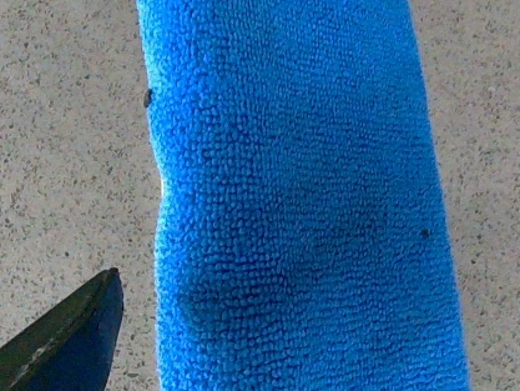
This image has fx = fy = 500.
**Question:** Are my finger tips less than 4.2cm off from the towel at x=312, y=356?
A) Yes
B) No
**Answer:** A) Yes

